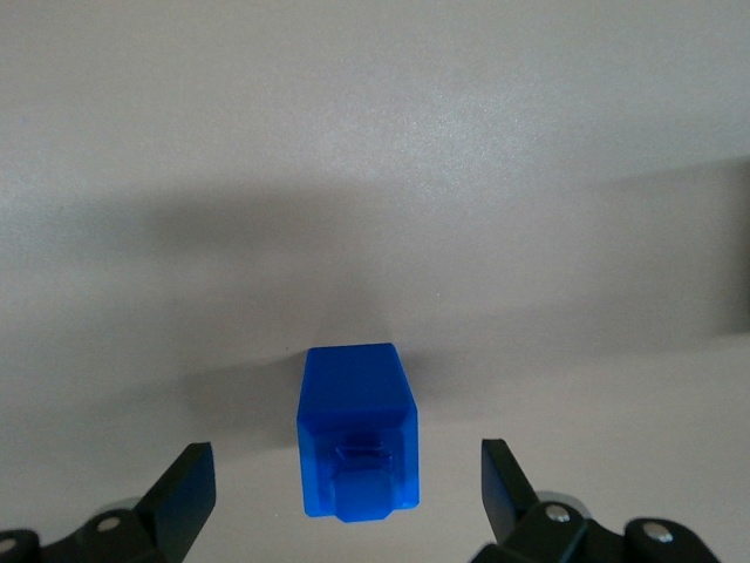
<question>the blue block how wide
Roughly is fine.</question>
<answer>4 cm</answer>
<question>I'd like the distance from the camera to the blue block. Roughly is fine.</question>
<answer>17 cm</answer>
